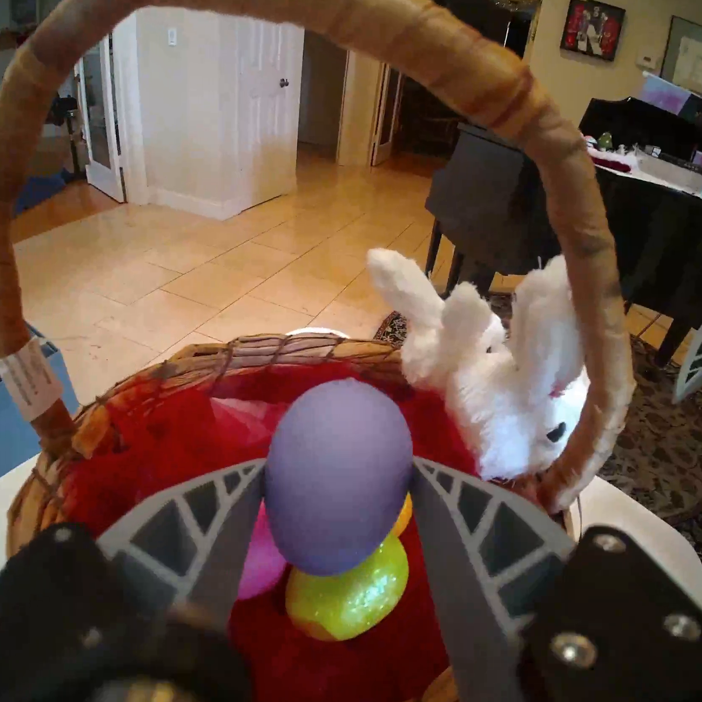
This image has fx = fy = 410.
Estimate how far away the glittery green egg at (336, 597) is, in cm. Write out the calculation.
Actual span ≈ 4.2 cm
Endpoints: (288, 616), (408, 571)
Apparent span = √((408 - 288)² + (616 - 571)²) = 128 px
Distance = focal length · actual span / apparent span = 410 · 4.2 / 128 = 13.5 cm
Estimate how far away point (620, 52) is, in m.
1.954
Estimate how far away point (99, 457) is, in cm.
16.5
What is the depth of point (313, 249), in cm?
266.6
